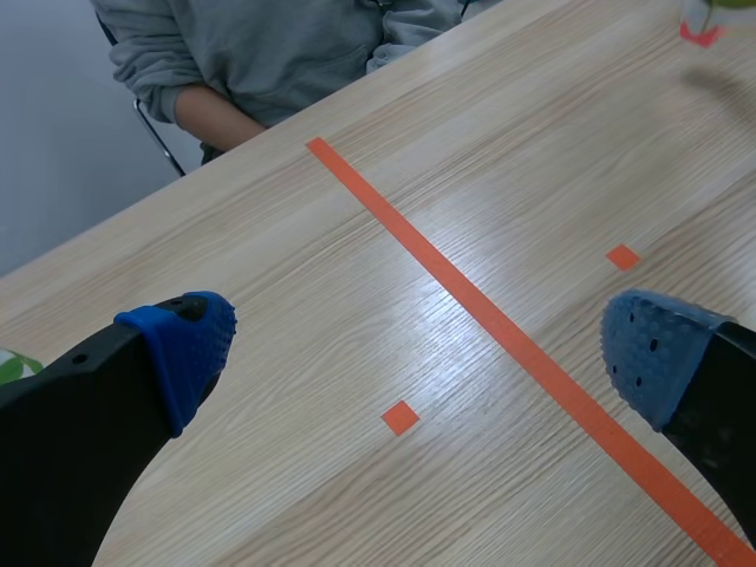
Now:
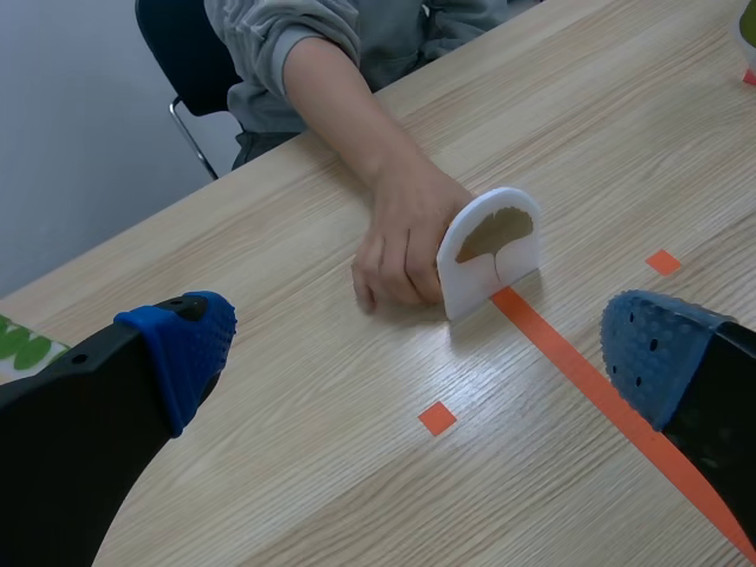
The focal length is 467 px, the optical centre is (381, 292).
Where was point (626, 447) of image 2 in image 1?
[585, 441]
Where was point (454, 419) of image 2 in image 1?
[417, 418]
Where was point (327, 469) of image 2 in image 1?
[290, 472]
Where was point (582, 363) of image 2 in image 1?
[544, 358]
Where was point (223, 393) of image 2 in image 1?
hidden
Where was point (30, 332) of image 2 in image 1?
out of view
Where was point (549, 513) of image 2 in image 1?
[510, 509]
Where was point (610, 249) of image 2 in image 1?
[571, 245]
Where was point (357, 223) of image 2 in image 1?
[321, 222]
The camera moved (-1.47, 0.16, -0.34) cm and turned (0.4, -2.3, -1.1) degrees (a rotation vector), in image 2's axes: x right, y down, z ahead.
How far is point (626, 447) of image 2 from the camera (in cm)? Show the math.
Same point in image 1: (585, 441)
Lens distortion: small
Corrected for the turn = (585, 441) rotated by (-0.4, 2.3, 1.1) degrees = (605, 452)
Disparity in x = 605 - 626 = -21 px
Pixels from centre = 605 - 381 = 224 px
Depth = (focal length * move right - pixels from centre * move ahead) / disparity = (467 * (-1.47) - 224 * (-0.34)) / (-21) = (-686.49 - (-76.16)) / (-21) = -610.33 / (-21) = 29.1 cm
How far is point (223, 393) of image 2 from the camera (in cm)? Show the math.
Same point in image 1: hidden, so can't triangulate
Estimated depth ~ 37.3 cm
